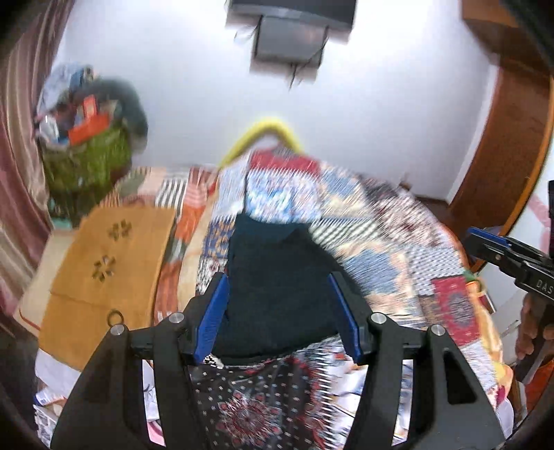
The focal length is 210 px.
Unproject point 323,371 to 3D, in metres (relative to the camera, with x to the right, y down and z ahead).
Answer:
(0.071, 0.230, 0.269)

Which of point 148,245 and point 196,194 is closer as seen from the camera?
point 148,245

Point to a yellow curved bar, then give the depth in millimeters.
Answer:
[270, 128], 1296 millimeters

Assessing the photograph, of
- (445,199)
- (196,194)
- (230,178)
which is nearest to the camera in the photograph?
(230,178)

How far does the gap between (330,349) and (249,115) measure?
1329 mm

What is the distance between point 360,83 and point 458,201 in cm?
176.3

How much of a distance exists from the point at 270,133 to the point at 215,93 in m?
0.450

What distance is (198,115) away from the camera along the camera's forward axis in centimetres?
117.8

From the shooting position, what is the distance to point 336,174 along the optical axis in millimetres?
728

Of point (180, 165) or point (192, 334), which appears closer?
point (192, 334)

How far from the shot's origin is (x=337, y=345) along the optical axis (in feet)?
0.984

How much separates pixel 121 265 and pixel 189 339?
19.19 inches

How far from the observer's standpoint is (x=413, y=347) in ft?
0.208

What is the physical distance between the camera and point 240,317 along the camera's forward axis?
34.2cm

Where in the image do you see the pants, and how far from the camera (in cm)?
(277, 305), 36.8 cm

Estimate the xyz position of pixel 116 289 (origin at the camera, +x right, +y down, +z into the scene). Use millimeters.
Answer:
(-364, 148, 362)

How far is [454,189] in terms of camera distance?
5.961 feet

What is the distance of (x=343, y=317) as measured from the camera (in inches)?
3.50

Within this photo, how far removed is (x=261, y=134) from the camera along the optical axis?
1316 mm

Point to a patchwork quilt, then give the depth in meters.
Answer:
[398, 249], 0.469 meters
